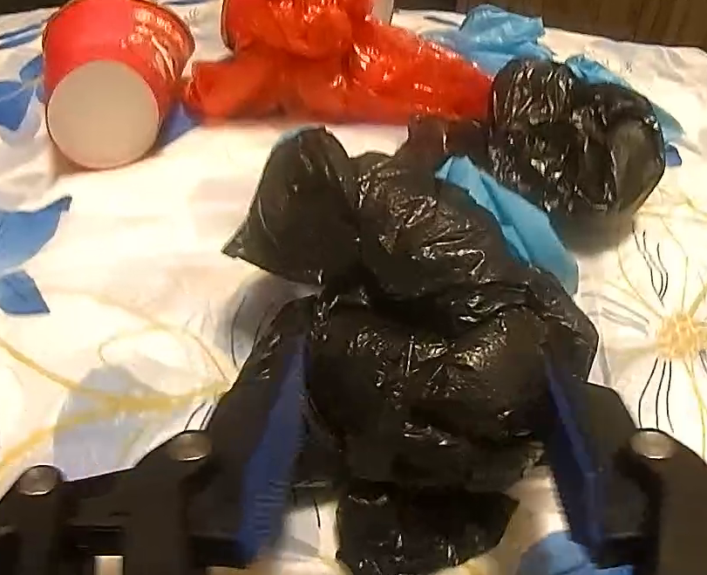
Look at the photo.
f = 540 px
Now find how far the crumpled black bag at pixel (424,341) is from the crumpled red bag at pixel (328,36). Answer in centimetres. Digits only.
16
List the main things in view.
Cups, crumpled plastic bags, patterned cloth, gripper jaws
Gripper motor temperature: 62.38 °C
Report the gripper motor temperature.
The gripper motor temperature is 62.38 °C.
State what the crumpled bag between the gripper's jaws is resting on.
The crumpled bag is resting on a flowered tablecloth.
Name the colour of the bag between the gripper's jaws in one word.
Black
